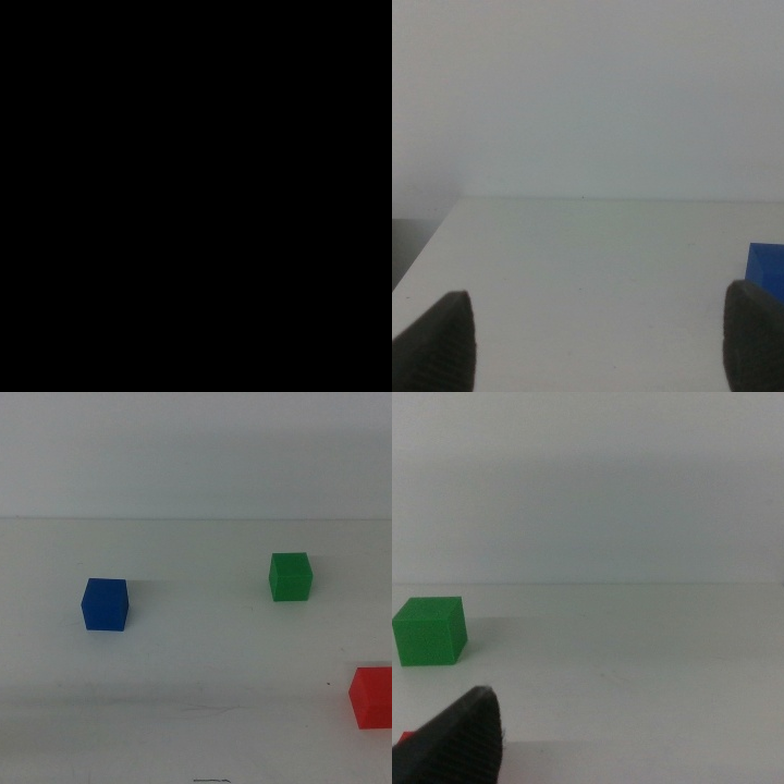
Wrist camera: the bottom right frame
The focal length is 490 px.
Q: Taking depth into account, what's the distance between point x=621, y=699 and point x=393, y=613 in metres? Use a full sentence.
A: In the real scene, point x=621, y=699 and point x=393, y=613 are separated by 0.316 meters, point to point.
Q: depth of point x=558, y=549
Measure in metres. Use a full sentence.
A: Seen from the camera, point x=558, y=549 lies at a depth of 0.651 meters.
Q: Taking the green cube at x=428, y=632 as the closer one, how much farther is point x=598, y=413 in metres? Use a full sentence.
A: The depth gap between the green cube at x=428, y=632 and the farther point x=598, y=413 is 0.106 meters.
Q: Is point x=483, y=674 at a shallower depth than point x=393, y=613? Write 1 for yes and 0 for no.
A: 1
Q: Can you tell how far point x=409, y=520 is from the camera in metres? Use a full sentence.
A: The photo places point x=409, y=520 at a depth of 0.650 meters.
